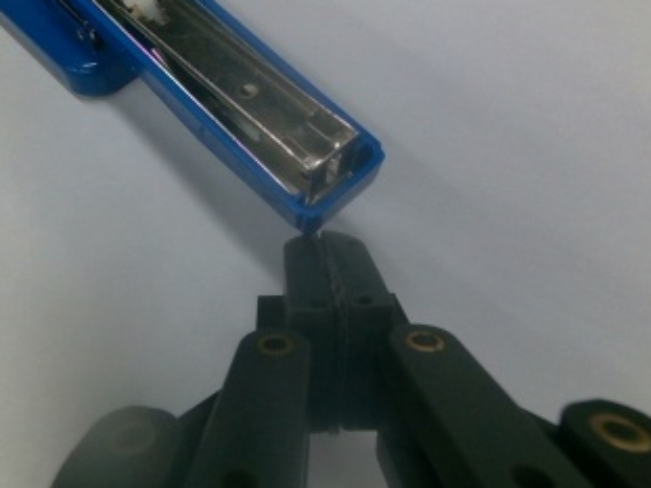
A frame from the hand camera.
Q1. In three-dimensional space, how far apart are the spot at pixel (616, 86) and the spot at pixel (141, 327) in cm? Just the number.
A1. 16

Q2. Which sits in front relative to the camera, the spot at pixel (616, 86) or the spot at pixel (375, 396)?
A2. spot at pixel (375, 396)

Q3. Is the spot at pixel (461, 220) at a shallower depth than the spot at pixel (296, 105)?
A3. no

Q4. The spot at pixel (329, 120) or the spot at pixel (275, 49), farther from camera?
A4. spot at pixel (275, 49)

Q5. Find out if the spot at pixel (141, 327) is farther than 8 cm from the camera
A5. yes

